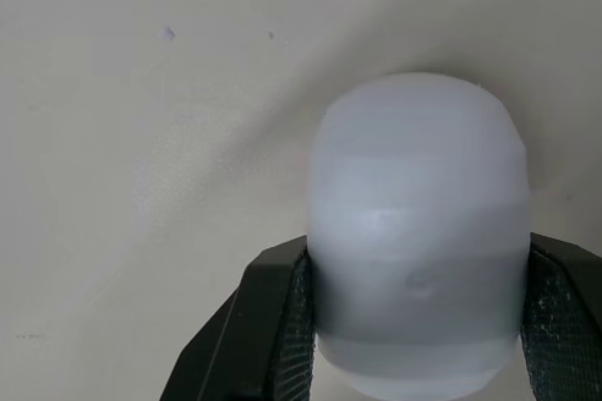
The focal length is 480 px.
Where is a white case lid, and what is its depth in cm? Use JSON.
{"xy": [419, 237], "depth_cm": 7.8}
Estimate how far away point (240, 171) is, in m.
0.106
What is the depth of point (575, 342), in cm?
6.8
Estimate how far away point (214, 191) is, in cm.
10.8
